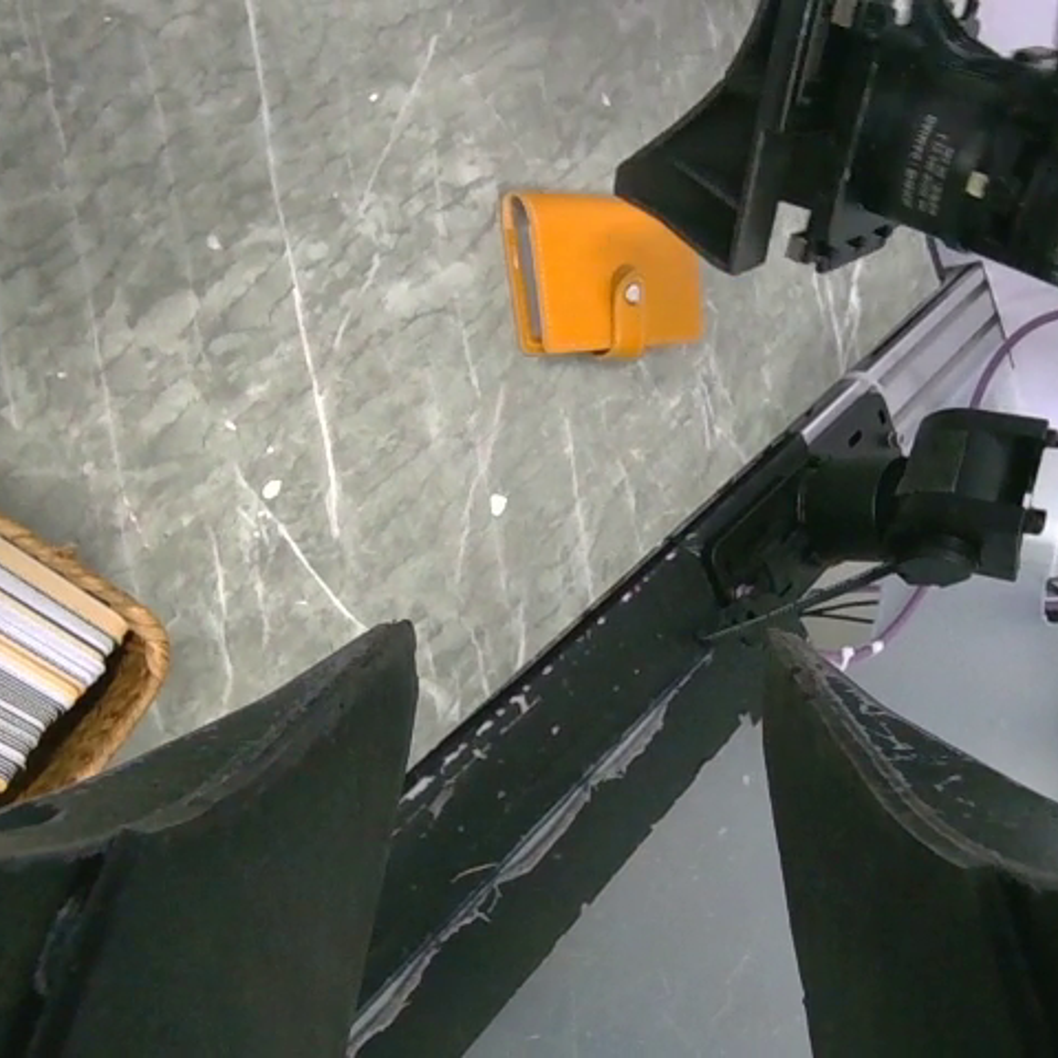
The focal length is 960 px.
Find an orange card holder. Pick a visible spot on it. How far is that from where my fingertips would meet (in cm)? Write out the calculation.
Where the fingertips would meet: at (586, 647), depth: about 14.9 cm
Orange card holder: at (598, 265), depth: about 45.1 cm
Forward = object depth - fingertip depth = 45.1 - 14.9 = 30.2 cm
Right of the fingertips: about -0.7 cm
Down from the fingertips: about -14.5 cm
Distance = sqrt(forward^2 + right^2 + down^2) = sqrt(30.2^2 + (-0.7)^2 + (-14.5)^2) = 33.5 cm
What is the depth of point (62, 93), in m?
0.32
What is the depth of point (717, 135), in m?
0.34
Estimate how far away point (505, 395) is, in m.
0.45
